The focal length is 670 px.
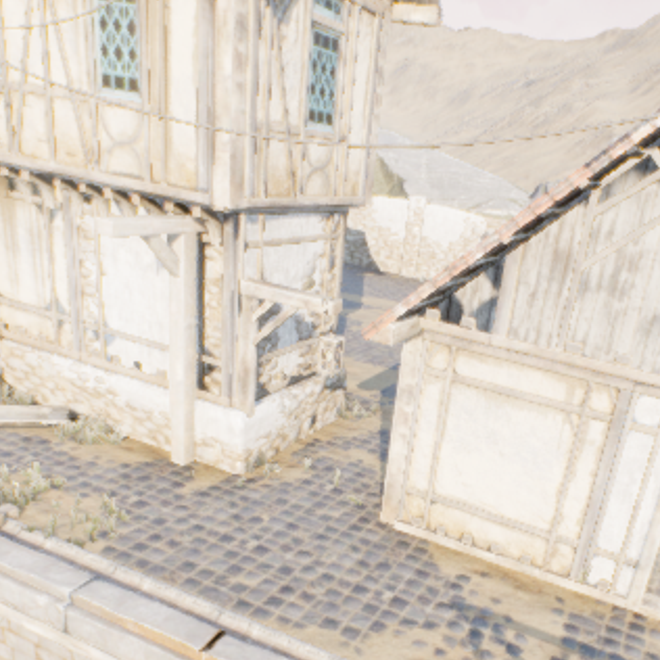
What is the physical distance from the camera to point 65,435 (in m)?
11.5

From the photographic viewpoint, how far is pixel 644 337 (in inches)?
281

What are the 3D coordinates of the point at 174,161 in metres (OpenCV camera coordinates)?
(-1.92, -2.06, 9.58)

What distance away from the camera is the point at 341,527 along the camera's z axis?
9281mm

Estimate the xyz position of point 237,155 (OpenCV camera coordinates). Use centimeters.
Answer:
(-110, -212, 933)

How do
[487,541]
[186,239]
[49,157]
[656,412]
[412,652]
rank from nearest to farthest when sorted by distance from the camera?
1. [412,652]
2. [656,412]
3. [487,541]
4. [186,239]
5. [49,157]

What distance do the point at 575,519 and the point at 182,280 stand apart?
6.30 meters

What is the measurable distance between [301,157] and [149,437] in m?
5.06

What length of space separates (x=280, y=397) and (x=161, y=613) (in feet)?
15.5

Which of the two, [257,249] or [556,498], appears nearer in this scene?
[556,498]

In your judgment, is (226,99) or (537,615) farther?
(226,99)

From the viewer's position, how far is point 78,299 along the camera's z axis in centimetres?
1181

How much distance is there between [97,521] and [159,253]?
3.63 meters

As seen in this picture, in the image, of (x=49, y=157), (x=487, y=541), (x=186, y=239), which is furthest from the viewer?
(x=49, y=157)

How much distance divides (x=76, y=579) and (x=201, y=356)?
3997mm

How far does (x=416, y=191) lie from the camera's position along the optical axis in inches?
1270

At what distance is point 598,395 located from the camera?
7.59 metres

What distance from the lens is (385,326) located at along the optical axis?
7.83 m

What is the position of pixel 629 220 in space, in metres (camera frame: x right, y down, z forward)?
(3.23, -1.16, 7.07)

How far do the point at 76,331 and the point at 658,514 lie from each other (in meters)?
9.54

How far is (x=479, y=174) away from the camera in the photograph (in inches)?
1300

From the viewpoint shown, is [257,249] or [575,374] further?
[257,249]

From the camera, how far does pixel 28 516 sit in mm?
9090
